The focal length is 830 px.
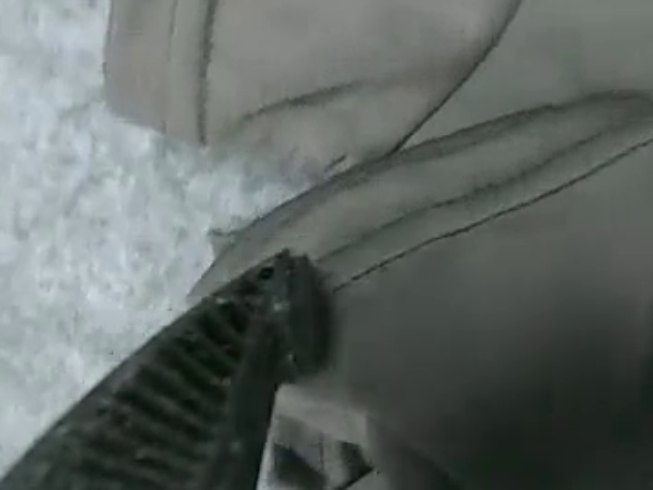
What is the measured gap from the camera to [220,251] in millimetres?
180

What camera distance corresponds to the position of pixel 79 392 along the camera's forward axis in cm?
19.3

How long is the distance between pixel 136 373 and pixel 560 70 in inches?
4.06

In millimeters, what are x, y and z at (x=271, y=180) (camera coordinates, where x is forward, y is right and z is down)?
(174, -12, -14)

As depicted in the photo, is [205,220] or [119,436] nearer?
[119,436]

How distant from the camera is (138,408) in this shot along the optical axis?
10.0cm

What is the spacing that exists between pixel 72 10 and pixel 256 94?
39mm

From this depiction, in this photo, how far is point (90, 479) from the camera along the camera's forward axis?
0.295ft

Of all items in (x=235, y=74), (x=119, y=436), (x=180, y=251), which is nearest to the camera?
(x=119, y=436)

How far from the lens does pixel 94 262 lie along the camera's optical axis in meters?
0.181

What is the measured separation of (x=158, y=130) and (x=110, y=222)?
2.3 cm

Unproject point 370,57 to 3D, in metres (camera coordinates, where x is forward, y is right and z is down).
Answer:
(0.157, 0.008, -0.036)

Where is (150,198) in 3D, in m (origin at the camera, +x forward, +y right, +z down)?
(0.175, -0.037, -0.010)

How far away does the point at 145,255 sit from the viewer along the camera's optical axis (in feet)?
0.591

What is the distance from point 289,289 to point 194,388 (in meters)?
0.024

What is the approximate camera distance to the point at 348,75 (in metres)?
0.159

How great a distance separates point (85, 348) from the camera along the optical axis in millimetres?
189

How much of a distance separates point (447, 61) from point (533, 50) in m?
0.018

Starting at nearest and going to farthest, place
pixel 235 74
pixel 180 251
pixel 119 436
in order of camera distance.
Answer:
pixel 119 436 < pixel 235 74 < pixel 180 251

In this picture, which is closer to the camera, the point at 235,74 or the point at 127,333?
the point at 235,74

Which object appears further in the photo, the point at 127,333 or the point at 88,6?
the point at 127,333

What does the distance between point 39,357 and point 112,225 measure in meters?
0.035

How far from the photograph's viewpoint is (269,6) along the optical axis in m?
0.153
